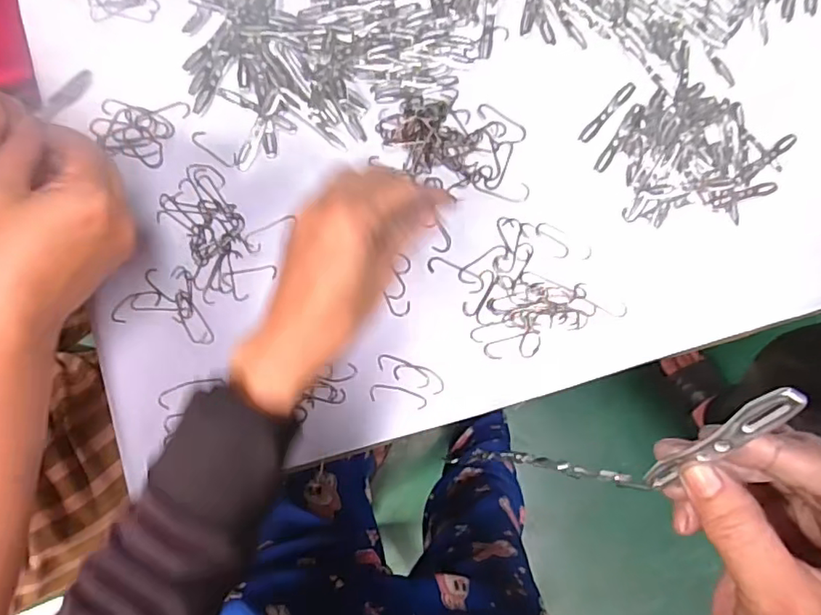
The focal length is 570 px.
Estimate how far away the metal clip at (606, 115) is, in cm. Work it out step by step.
Edge pixels: (633, 84), (581, 141)
Physical size: about 6.4 cm
Apparent size = sqrt((633 - 581)^2 + (141 - 84)^2) = 77 px
Distance = focal length * physical size / apparent size = 570 * 6.4 / 77 = 47.4 cm
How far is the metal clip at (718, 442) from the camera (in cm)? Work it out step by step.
Edge pixels: (643, 480), (806, 395)
Physical size: about 6.2 cm
Apparent size = sqrt((806 - 643)^2 + (480 - 395)^2) = 184 px
Distance = focal length * physical size / apparent size = 570 * 6.2 / 184 = 19.2 cm
